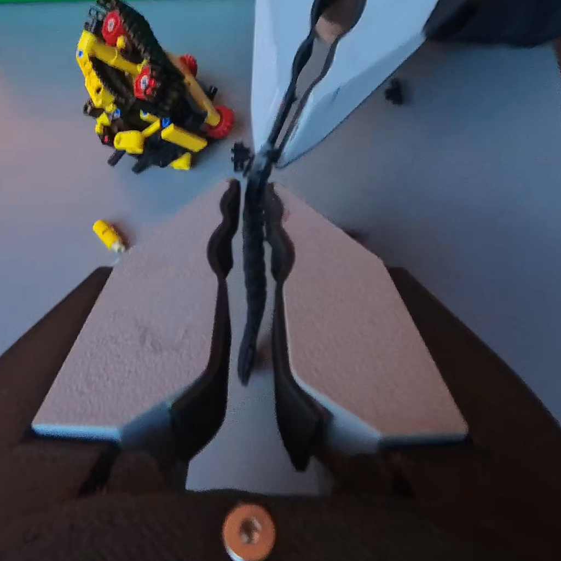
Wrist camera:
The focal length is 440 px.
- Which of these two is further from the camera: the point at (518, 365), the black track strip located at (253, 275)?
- The point at (518, 365) is more distant.
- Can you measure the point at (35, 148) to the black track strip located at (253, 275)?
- About 18.1cm.
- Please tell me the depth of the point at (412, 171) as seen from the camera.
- 23.3cm or so.
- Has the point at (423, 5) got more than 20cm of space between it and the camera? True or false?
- false
